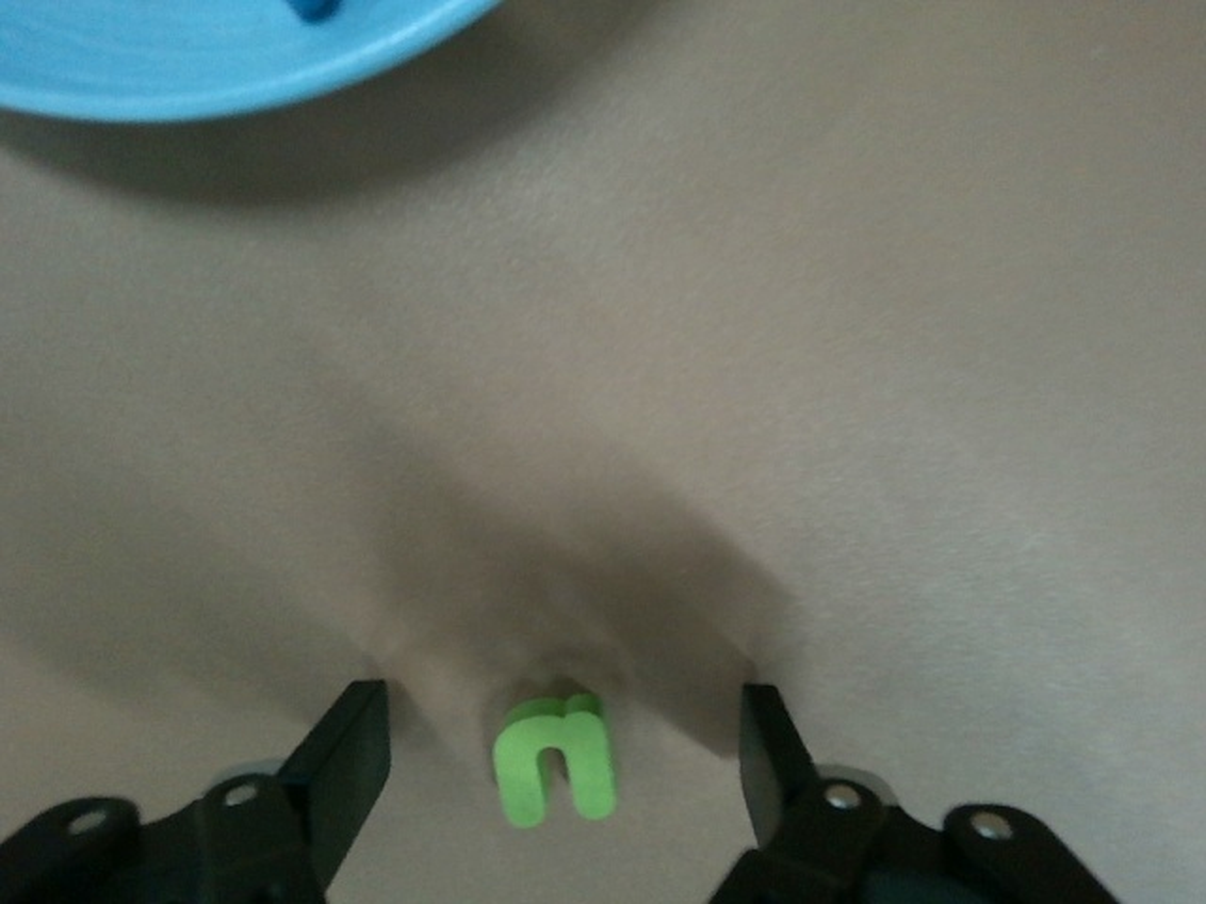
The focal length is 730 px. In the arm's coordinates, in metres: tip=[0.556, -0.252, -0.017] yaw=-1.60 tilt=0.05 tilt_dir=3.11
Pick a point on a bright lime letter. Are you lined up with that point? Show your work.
Bright lime letter: at (588, 758)
Spot straight below the gripper: (563, 736)
Gap right in the image ≈ 0.007 m
Gap up in the image ≈ 0.005 m (measured in the arm's xy plane; from this camera angle, the point appears below the landing spot)
Image right, in the arm's axes = (cos(yaw), sin(yaw)) = (cos(-1.60), sin(-1.60)) = (-0.029, -1.000)
Image up, in the arm's axes = (-sin(yaw), cos(yaw)) = (1.000, -0.029)
Move = gap right · image right + gap up · image up = 0.007 · (-0.029, -1.000) + 0.005 · (1.000, -0.029) = (0.005, -0.007) m
Goal = tip + move = (0.556, -0.252) + (0.005, -0.007) = (0.561, -0.259) m
Length of the move = √(0.005² + (-0.007)²) = 0.009 m
Lined up (within 0.02 m)? 0.009 < 0.02, so yes
